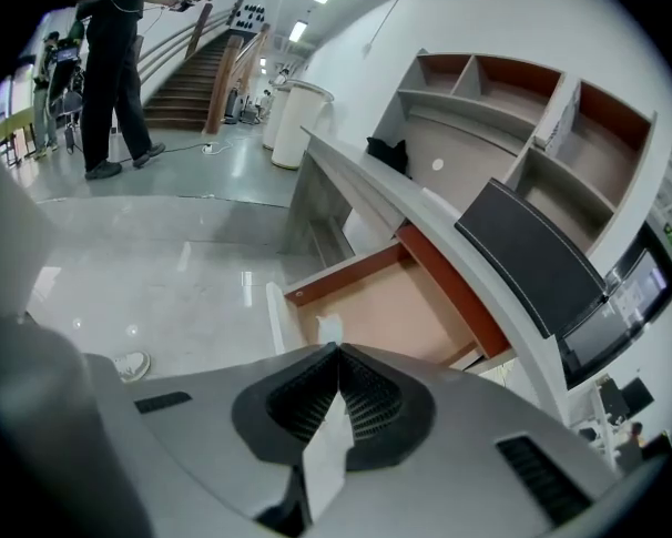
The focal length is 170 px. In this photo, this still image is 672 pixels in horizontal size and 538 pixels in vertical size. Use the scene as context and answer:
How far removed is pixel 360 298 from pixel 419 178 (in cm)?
64.7

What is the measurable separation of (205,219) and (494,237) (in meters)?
1.11

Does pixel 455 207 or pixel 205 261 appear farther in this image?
pixel 205 261

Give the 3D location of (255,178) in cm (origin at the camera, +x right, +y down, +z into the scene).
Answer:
(-57.8, -64.6, 104.2)

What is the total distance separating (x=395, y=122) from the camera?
2.061 feet

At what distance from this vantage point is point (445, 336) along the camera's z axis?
0.676ft

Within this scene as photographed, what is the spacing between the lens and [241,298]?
2.342 ft

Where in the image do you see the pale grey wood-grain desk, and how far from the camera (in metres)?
(359, 168), 0.239 metres

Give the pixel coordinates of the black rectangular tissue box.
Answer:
[531, 257]

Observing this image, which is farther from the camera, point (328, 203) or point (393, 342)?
point (328, 203)

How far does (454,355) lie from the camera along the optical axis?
185 millimetres

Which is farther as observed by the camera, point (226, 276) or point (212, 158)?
point (212, 158)

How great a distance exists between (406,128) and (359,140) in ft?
1.50

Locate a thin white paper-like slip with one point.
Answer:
(321, 453)

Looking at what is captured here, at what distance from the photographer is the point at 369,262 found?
0.27 m

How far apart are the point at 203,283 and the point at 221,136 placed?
2.10m

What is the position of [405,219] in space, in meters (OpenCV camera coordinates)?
(0.101, -0.073, 0.227)

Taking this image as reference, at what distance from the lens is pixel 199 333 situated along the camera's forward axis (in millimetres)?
526

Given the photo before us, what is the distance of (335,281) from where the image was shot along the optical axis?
0.27m

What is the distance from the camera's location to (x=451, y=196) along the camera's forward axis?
512 millimetres
